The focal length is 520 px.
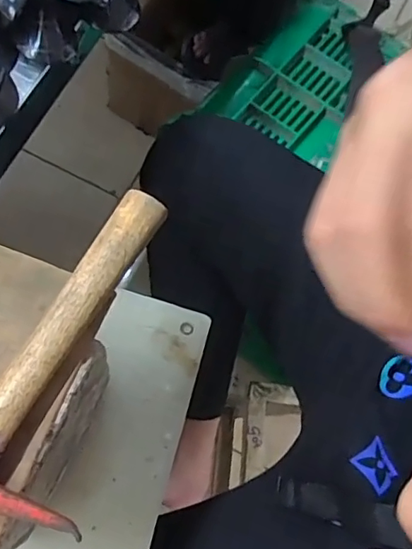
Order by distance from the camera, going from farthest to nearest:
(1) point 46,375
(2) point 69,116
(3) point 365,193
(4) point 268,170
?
(2) point 69,116 → (4) point 268,170 → (1) point 46,375 → (3) point 365,193

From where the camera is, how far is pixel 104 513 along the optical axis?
407 mm

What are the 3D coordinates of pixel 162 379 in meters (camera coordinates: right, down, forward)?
(-0.040, 0.094, 0.453)

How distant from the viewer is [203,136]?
57.6cm

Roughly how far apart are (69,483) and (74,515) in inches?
1.00

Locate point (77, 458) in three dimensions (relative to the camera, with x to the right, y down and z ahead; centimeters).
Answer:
(-10.9, 15.5, 41.4)

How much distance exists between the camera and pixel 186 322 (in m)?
0.480

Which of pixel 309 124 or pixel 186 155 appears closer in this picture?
pixel 186 155

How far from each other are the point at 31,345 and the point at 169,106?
1115mm

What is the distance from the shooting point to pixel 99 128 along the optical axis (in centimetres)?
131.9

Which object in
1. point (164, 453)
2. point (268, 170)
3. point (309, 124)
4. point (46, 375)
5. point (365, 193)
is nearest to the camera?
point (365, 193)

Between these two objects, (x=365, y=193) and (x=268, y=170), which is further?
(x=268, y=170)

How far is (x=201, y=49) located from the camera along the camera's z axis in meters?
1.082

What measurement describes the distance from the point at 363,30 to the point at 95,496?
650mm

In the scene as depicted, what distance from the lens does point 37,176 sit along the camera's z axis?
4.056 ft

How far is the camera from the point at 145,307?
0.476 metres

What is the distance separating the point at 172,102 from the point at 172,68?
197mm

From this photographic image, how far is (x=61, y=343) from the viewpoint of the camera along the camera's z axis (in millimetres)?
290

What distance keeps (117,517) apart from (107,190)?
3.235ft

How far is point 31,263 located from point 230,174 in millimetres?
297

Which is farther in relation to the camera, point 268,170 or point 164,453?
point 268,170

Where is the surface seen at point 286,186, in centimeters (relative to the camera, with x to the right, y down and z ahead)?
(7.9, -8.8, 57.0)

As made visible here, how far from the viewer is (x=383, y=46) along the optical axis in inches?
29.33
